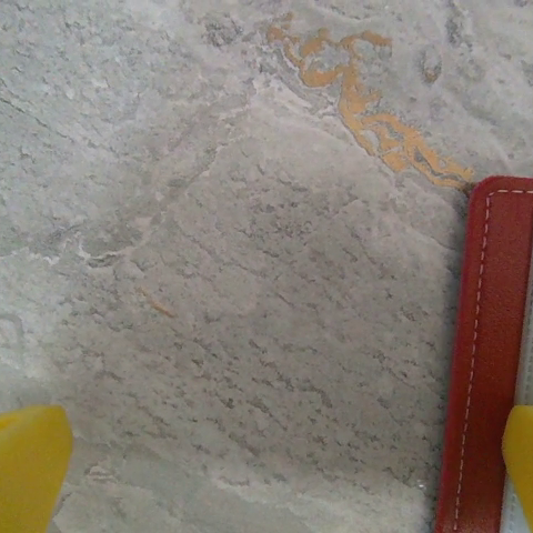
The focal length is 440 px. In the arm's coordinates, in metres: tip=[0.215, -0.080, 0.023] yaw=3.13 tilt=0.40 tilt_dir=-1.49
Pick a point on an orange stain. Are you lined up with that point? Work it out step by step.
Orange stain: pixel (396, 143)
Where the gripper would land: (287, 409)
Gap right in the image ~ 0.024 m
Gap up in the image ~ 0.062 m
Image right, in the arm's axes = (cos(yaw), sin(yaw)) = (cos(3.13), sin(3.13)) = (-1.000, 0.012)
Image up, in the arm's axes = (-sin(yaw), cos(yaw)) = (-0.012, -1.000)
Move = gap right * image right + gap up * image up = 0.024 * (-1.000, 0.012) + 0.062 * (-0.012, -1.000) = (-0.025, -0.062) m
Target = tip + move = (0.215, -0.080) + (-0.025, -0.062) = (0.190, -0.142) m
Length of the move = sqrt((-0.025)**2 + (-0.062)**2) = 0.067 m
Lined up (within 0.02 m)? 0.067 >= 0.02, so no
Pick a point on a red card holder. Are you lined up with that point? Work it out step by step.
Red card holder: pixel (504, 202)
Where the gripper would land: (287, 409)
Gap right in the image ~ 0.047 m
Gap up in the image ~ 0.049 m
Image right, in the arm's axes = (cos(yaw), sin(yaw)) = (cos(3.13), sin(3.13)) = (-1.000, 0.012)
Image up, in the arm's axes = (-sin(yaw), cos(yaw)) = (-0.012, -1.000)
Move = gap right * image right + gap up * image up = 0.047 * (-1.000, 0.012) + 0.049 * (-0.012, -1.000) = (-0.048, -0.048) m
Target = tip + move = (0.215, -0.080) + (-0.048, -0.048) = (0.167, -0.128) m
Length of the move = sqrt((-0.048)**2 + (-0.048)**2) = 0.068 m
Lined up (within 0.02 m)? 0.068 >= 0.02, so no
